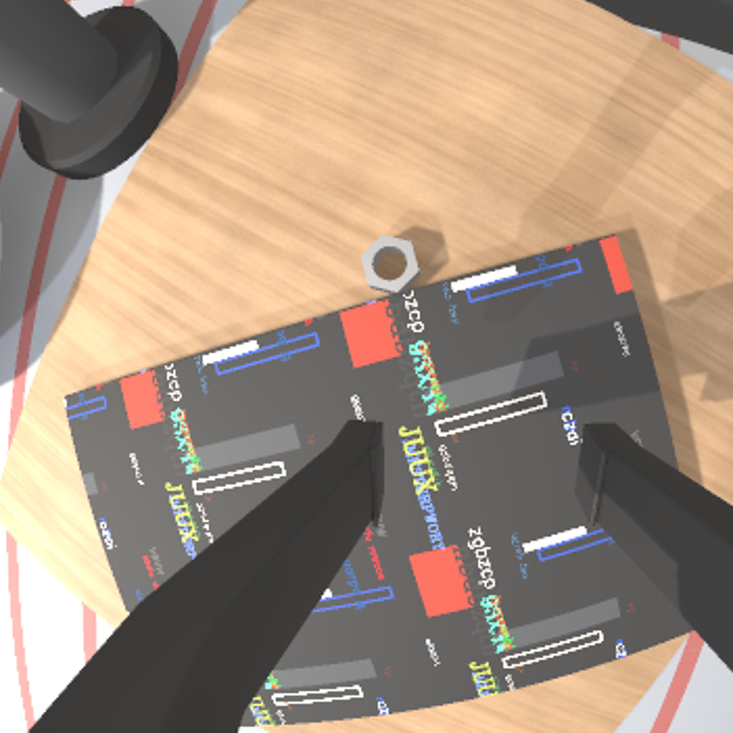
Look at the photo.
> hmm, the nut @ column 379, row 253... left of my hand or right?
Left, no doubt.
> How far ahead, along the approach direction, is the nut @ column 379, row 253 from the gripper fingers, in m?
0.066 meters.
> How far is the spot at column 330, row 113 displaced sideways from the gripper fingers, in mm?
Something like 57 millimeters left.
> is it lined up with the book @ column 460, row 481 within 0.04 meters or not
yep
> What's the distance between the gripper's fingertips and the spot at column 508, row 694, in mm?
About 128 millimeters straight-line.
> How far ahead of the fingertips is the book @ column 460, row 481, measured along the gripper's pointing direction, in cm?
The book @ column 460, row 481 is 3.7 centimeters ahead.
